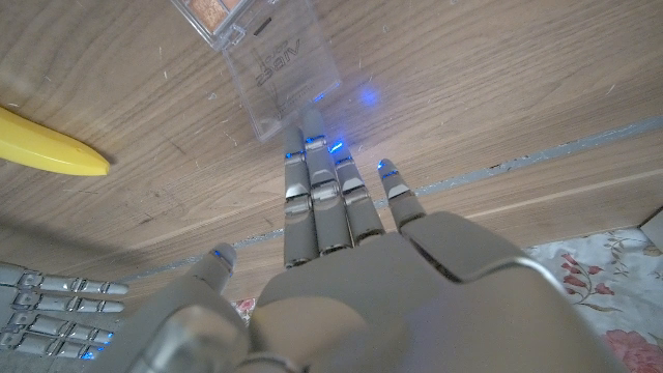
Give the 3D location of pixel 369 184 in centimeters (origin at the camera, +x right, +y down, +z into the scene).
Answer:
(5.5, -0.8, 29.6)

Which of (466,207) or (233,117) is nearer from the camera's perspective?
(233,117)

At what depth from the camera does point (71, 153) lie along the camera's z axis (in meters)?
0.220

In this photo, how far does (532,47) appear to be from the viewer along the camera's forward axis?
17.9 cm

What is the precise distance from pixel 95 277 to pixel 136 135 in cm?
47.5

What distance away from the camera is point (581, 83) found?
202 mm

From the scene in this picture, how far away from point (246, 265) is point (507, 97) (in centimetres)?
47.9

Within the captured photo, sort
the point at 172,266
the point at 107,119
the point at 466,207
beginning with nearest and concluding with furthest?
the point at 107,119 → the point at 466,207 → the point at 172,266

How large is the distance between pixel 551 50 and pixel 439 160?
0.388 feet

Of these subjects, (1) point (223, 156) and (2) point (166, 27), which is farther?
(1) point (223, 156)

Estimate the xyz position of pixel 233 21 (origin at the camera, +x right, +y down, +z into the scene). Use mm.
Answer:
(-64, -109, 161)

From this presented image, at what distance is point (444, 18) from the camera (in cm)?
16.3

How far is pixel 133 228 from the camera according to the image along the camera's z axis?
0.360 m

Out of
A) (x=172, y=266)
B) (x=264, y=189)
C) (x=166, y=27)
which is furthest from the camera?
(x=172, y=266)

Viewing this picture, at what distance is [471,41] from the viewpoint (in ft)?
0.573

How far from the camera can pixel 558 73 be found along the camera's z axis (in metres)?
0.194

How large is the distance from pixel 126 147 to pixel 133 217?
14.3 cm

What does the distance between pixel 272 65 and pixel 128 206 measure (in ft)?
0.941

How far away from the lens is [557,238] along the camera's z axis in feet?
1.390

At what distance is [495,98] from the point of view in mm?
211

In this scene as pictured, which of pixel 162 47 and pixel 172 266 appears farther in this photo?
pixel 172 266

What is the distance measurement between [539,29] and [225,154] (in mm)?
287

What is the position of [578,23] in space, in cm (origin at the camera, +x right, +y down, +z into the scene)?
(18.2, -11.2, 16.8)
